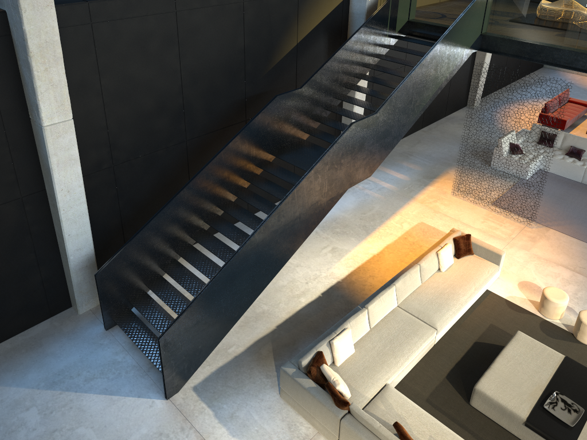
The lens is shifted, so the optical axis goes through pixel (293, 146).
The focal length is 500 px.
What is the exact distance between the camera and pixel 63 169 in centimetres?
708

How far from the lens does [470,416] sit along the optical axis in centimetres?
671

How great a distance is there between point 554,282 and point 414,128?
6713 mm

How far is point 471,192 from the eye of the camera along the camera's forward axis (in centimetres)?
1174

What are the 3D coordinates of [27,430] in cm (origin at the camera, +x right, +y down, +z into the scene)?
(-340, 363, 642)

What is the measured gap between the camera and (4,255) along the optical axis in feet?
23.9

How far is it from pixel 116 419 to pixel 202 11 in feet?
20.2

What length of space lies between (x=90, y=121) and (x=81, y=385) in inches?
148

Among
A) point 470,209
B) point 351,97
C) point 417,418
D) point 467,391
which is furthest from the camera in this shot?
point 470,209

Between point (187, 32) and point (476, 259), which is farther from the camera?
point (476, 259)

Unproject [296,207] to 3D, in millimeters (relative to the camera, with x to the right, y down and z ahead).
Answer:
(48, 922, 7581)

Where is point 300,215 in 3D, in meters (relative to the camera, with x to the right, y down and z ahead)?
(0.11, 1.06, 7.72)

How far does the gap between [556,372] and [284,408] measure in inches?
148

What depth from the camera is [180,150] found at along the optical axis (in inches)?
354

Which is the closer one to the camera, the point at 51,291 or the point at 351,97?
the point at 51,291

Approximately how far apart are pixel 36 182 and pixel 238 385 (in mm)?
4104

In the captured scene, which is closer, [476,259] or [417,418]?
[417,418]

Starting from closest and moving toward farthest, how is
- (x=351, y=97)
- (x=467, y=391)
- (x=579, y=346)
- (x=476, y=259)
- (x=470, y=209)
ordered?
(x=467, y=391), (x=579, y=346), (x=476, y=259), (x=351, y=97), (x=470, y=209)

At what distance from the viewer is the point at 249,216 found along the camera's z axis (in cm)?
863

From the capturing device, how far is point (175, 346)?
21.8 feet

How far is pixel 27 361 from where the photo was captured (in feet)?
24.2

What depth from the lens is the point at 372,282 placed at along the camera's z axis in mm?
9099

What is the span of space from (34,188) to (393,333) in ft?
18.6
